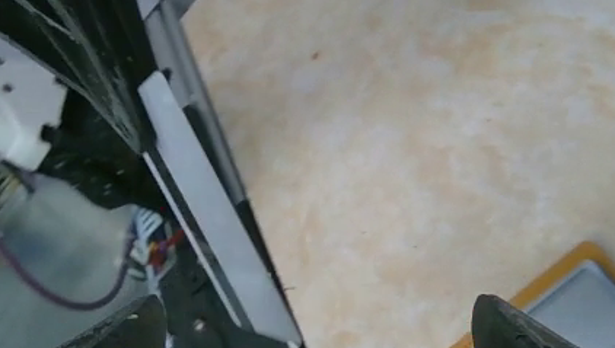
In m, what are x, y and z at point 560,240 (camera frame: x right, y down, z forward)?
(0.138, 0.037, 0.337)

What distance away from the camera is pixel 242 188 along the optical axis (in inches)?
21.59

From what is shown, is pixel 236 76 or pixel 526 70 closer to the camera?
pixel 526 70

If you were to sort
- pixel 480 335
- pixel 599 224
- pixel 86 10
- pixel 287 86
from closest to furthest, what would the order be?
pixel 480 335
pixel 86 10
pixel 599 224
pixel 287 86

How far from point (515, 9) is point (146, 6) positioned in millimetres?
502

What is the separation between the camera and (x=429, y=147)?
42.4 cm

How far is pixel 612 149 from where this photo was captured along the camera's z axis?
33.7 centimetres

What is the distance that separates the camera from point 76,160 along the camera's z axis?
0.473 meters

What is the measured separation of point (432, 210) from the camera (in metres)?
0.402

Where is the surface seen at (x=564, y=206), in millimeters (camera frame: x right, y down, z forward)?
(143, 18, 343)

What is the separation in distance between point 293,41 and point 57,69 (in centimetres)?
38.5

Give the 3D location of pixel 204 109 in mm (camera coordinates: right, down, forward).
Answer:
(-100, -62, 632)

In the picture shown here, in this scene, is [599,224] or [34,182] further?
[34,182]

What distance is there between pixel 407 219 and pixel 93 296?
14.57 inches

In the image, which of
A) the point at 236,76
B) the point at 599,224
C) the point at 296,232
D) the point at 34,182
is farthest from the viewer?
the point at 34,182

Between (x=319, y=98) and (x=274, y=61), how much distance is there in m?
0.084

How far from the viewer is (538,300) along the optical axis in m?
0.323

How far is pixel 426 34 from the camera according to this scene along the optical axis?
0.466 m

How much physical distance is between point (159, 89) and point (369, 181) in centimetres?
27.6

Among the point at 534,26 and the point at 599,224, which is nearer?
the point at 599,224

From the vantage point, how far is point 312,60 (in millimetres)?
546

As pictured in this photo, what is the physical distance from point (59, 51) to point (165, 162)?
0.050m

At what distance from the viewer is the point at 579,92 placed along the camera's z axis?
36.3cm
